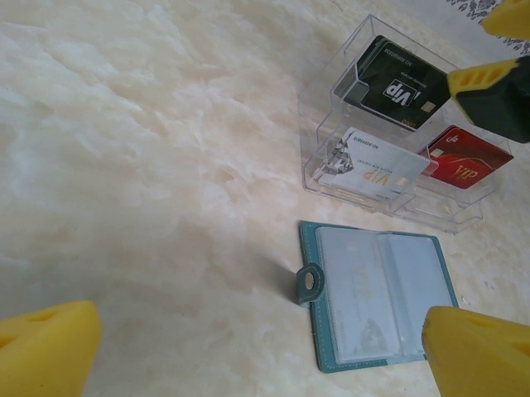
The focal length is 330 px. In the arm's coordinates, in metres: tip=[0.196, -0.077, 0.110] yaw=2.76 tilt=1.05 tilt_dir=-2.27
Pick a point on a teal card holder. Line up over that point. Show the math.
Teal card holder: at (377, 294)
Spot straight below the gripper: (170, 347)
Gap right in the image ≈ 0.147 m
Gap up in the image ≈ 0.044 m
Image right, in the arm's axes = (cos(yaw), sin(yaw)) = (cos(2.76), sin(2.76)) = (-0.928, 0.372)
Image up, in the arm's axes = (-sin(yaw), cos(yaw)) = (-0.372, -0.928)
Move = gap right * image right + gap up * image up = 0.147 * (-0.928, 0.372) + 0.044 * (-0.372, -0.928) = (-0.153, 0.014) m
Goal = tip + move = (0.196, -0.077) + (-0.153, 0.014) = (0.043, -0.063) m
Distance to move = sqrt((-0.153)^2 + 0.014^2) = 0.154 m
Already lined up (within 0.02 m)? 0.154 >= 0.02, so no
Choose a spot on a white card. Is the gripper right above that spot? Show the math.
White card: at (373, 161)
Spot straight below the gripper: (170, 347)
Gap right in the image ≈ 0.136 m
Gap up in the image ≈ 0.144 m
Image right, in the arm's axes = (cos(yaw), sin(yaw)) = (cos(2.76), sin(2.76)) = (-0.928, 0.372)
Image up, in the arm's axes = (-sin(yaw), cos(yaw)) = (-0.372, -0.928)
Move = gap right * image right + gap up * image up = 0.136 * (-0.928, 0.372) + 0.144 * (-0.372, -0.928) = (-0.180, -0.083) m
Goal = tip + move = (0.196, -0.077) + (-0.180, -0.083) = (0.016, -0.160) m
Distance to move = sqrt((-0.180)^2 + (-0.083)^2) = 0.198 m
Lined up (within 0.02 m)? 0.198 >= 0.02, so no
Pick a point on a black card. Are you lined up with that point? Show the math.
Black card: at (393, 83)
Spot straight below the gripper: (170, 347)
Gap right in the image ≈ 0.122 m
Gap up in the image ≈ 0.185 m
Image right, in the arm's axes = (cos(yaw), sin(yaw)) = (cos(2.76), sin(2.76)) = (-0.928, 0.372)
Image up, in the arm's axes = (-sin(yaw), cos(yaw)) = (-0.372, -0.928)
Move = gap right * image right + gap up * image up = 0.122 * (-0.928, 0.372) + 0.185 * (-0.372, -0.928) = (-0.182, -0.126) m
Goal = tip + move = (0.196, -0.077) + (-0.182, -0.126) = (0.014, -0.203) m
Distance to move = sqrt((-0.182)^2 + (-0.126)^2) = 0.221 m
Lined up (within 0.02 m)? 0.221 >= 0.02, so no
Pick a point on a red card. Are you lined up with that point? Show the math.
Red card: at (464, 157)
Spot straight below the gripper: (170, 347)
Gap right in the image ≈ 0.228 m
Gap up in the image ≈ 0.165 m
Image right, in the arm's axes = (cos(yaw), sin(yaw)) = (cos(2.76), sin(2.76)) = (-0.928, 0.372)
Image up, in the arm's axes = (-sin(yaw), cos(yaw)) = (-0.372, -0.928)
Move = gap right * image right + gap up * image up = 0.228 * (-0.928, 0.372) + 0.165 * (-0.372, -0.928) = (-0.273, -0.068) m
Goal = tip + move = (0.196, -0.077) + (-0.273, -0.068) = (-0.077, -0.145) m
Distance to move = sqrt((-0.273)^2 + (-0.068)^2) = 0.281 m
Lined up (within 0.02 m)? 0.281 >= 0.02, so no
